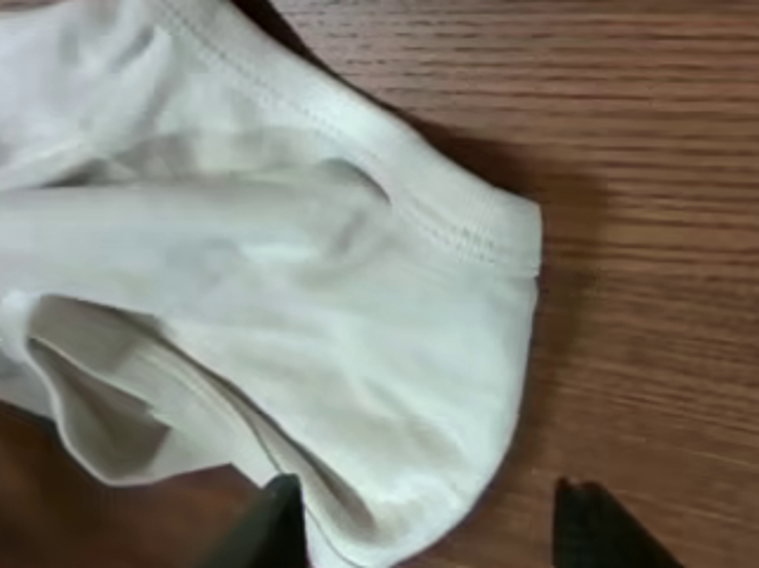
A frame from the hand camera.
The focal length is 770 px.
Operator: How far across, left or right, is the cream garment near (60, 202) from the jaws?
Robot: 10.2 cm to the left
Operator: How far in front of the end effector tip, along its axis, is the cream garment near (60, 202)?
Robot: 11.2 cm
